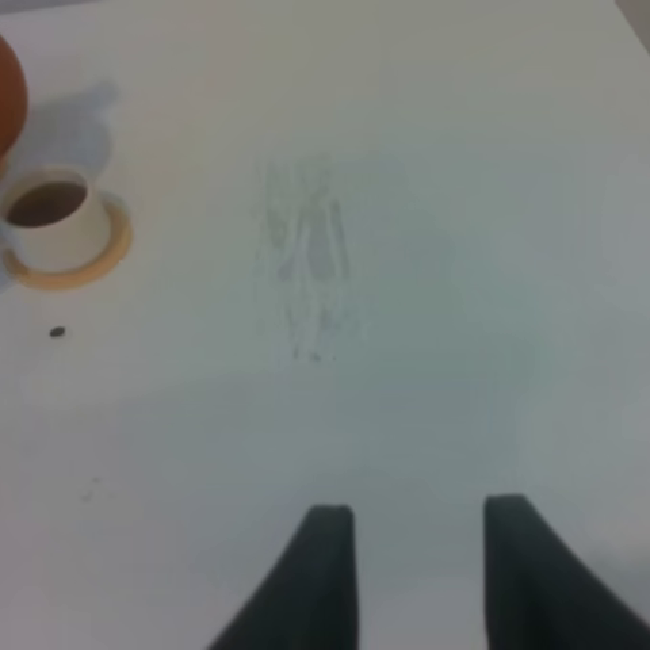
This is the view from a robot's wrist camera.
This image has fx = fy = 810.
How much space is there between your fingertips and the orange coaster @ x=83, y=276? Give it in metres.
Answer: Roughly 0.397 metres
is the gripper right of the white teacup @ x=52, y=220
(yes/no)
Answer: Yes
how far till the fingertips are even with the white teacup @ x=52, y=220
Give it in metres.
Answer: Roughly 0.369 metres
